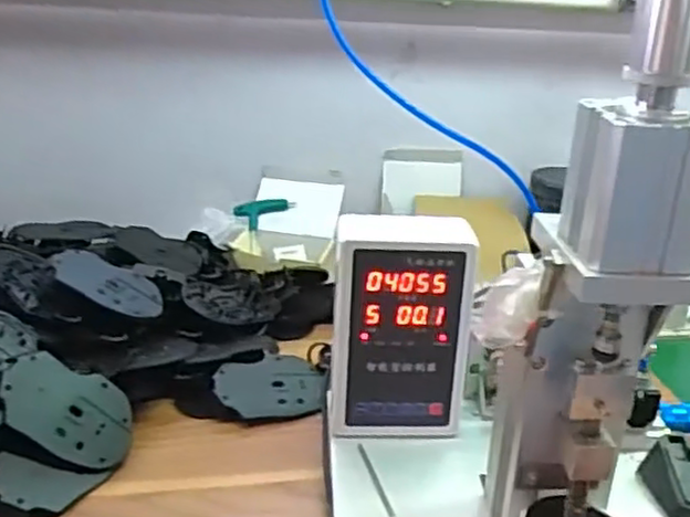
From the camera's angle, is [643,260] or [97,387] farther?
[97,387]

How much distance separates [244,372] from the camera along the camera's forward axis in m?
0.724

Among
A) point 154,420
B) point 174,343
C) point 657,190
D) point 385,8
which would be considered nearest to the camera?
point 657,190

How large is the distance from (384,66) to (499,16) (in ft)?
0.600

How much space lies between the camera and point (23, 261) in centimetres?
77.9

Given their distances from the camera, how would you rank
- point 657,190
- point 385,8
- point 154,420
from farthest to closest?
point 385,8
point 154,420
point 657,190

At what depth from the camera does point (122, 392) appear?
66.1 centimetres

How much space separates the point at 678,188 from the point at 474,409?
360 mm

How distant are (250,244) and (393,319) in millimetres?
476

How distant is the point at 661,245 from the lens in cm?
38.8

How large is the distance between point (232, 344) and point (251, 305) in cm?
6.9

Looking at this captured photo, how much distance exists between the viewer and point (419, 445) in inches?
25.15

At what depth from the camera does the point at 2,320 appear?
0.673 meters

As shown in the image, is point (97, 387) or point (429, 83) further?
point (429, 83)

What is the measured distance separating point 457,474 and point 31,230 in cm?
62.1

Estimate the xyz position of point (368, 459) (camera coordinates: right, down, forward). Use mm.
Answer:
(19, 162, 618)

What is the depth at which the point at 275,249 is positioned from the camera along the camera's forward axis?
1.046 m

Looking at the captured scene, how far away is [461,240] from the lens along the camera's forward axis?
23.52 inches

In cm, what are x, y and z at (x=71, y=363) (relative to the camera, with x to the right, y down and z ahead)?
(-22.9, 8.8, 65.6)

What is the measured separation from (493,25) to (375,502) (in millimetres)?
747

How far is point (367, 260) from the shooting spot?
1.944 feet

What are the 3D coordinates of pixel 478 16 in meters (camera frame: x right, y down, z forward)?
(0.189, -0.344, 1.074)

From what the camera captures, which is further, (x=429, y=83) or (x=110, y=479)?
(x=429, y=83)
